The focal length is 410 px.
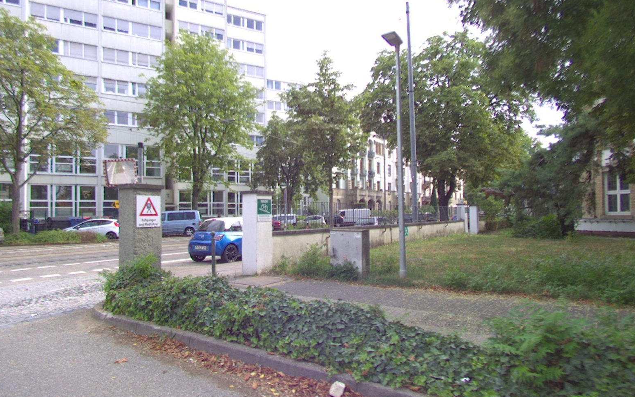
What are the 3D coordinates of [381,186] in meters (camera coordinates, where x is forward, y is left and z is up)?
(77.47, -11.91, 2.27)

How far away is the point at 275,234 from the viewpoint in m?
9.68

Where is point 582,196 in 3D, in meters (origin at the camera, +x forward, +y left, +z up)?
(16.40, -10.29, 0.08)

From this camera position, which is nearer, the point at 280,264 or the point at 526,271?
the point at 526,271

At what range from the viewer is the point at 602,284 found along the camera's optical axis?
6.31 meters

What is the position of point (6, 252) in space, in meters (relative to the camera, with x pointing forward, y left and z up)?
(17.83, 14.13, -2.39)

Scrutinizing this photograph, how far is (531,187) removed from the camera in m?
18.6

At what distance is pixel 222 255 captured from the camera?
1279cm

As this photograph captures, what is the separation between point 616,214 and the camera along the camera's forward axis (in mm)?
21888

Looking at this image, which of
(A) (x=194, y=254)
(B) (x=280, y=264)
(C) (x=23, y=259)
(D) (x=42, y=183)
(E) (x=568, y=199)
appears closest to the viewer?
(B) (x=280, y=264)

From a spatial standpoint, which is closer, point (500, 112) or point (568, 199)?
point (568, 199)

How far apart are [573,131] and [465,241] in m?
5.75

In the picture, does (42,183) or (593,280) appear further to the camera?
(42,183)

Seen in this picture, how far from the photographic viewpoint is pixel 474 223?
27.0 metres

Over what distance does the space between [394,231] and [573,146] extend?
7.71 m

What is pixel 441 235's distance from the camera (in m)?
20.5

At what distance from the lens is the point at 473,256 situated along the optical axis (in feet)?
37.7

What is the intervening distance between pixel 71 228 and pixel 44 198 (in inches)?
651

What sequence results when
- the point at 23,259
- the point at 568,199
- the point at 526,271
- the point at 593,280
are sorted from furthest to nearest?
the point at 568,199
the point at 23,259
the point at 526,271
the point at 593,280

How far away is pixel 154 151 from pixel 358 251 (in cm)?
3016

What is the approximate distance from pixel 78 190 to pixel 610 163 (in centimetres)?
3739

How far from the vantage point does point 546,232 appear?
18.7 metres

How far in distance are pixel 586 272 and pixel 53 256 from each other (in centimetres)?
1710
